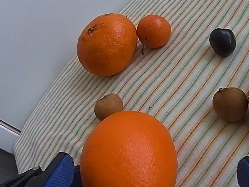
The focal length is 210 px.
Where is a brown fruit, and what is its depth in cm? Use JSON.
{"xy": [230, 104], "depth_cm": 13.7}
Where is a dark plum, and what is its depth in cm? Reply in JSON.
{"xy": [222, 42], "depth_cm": 17.1}
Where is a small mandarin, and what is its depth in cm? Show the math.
Location: (153, 31)
Endpoints: (141, 19), (166, 43)
Size in pixels = sqrt((166 - 141)^2 + (43 - 19)^2) = 35 px
Physical size ≈ 3.7 cm
Distance from the camera = focal length * physical size / size in pixels = 210 * 3.7 / 35 = 22.2 cm
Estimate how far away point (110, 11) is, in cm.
30.8
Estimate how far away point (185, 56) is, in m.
0.198
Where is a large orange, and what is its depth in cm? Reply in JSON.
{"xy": [127, 165], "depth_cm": 11.0}
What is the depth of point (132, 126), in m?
0.124
